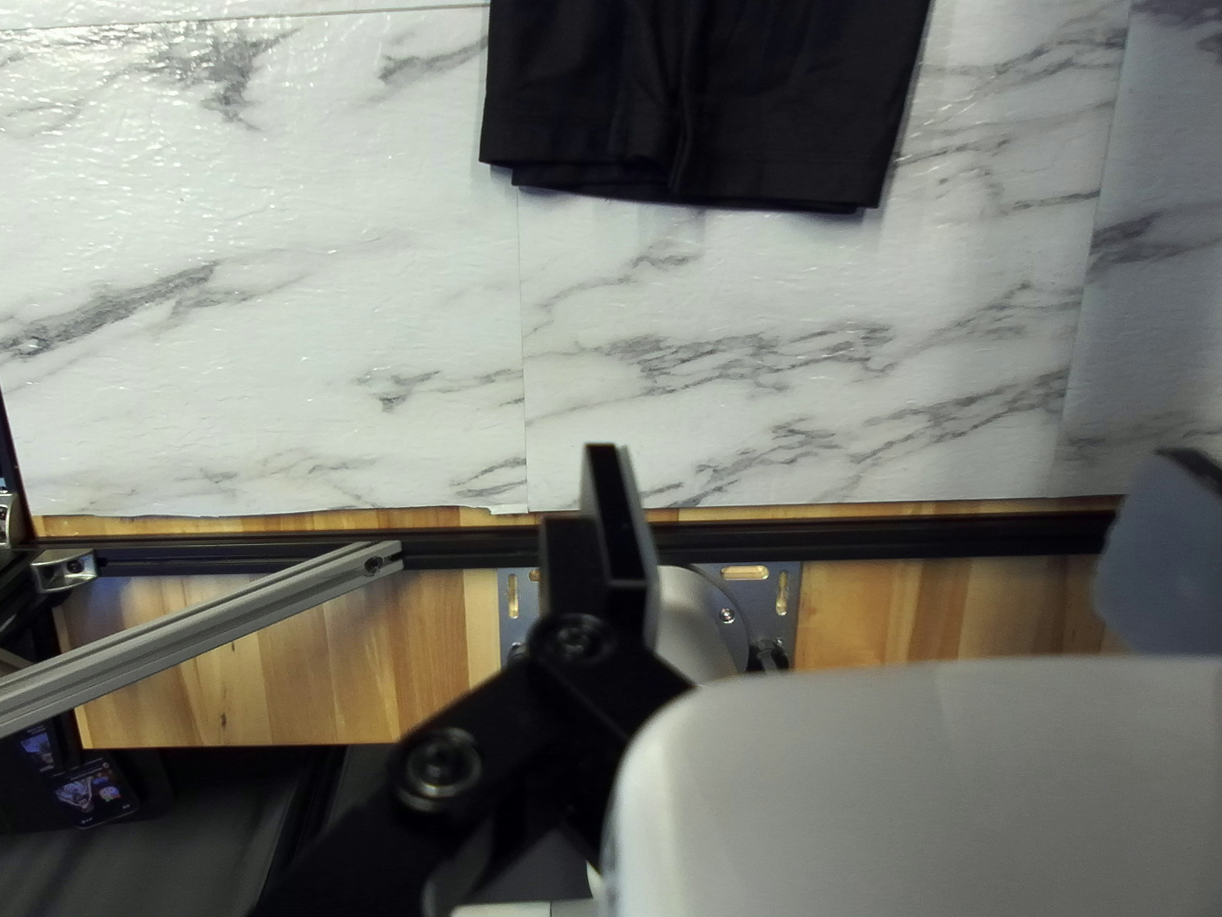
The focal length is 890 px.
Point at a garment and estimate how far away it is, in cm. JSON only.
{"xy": [719, 103], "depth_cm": 45.1}
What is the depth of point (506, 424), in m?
0.522
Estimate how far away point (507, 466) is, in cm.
53.0
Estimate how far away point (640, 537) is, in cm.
11.9
